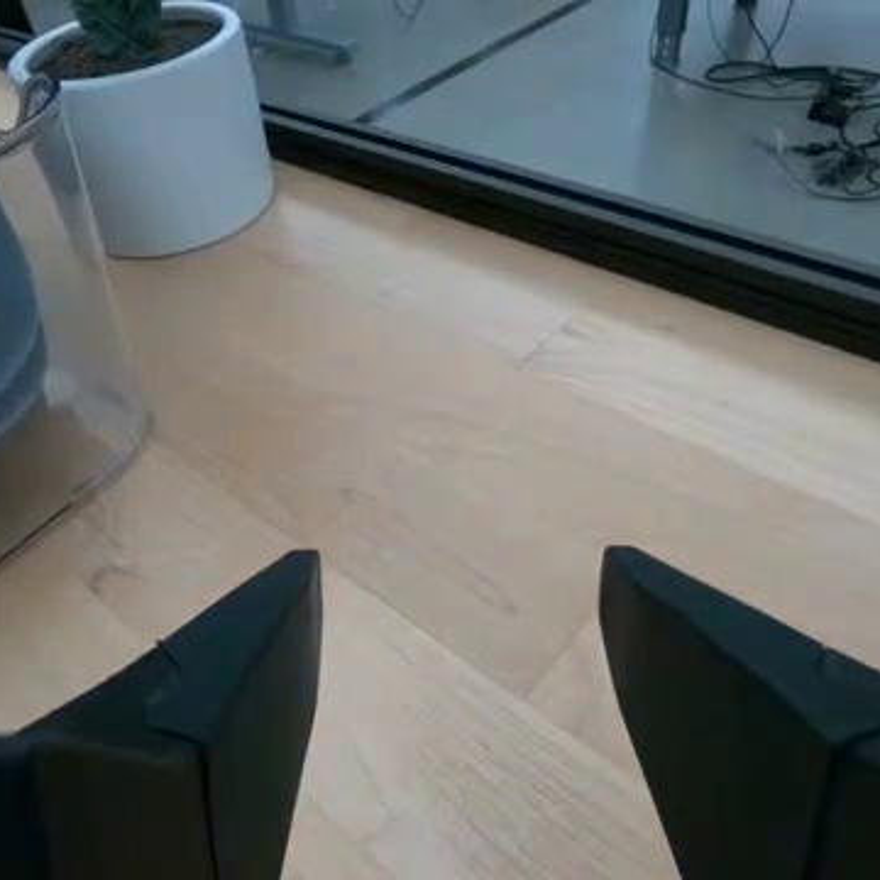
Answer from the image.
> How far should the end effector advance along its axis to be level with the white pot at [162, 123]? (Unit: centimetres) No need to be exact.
roughly 23 cm
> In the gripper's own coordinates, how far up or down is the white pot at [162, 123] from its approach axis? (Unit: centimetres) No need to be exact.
up by 6 cm
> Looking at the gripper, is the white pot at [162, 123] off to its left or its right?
left
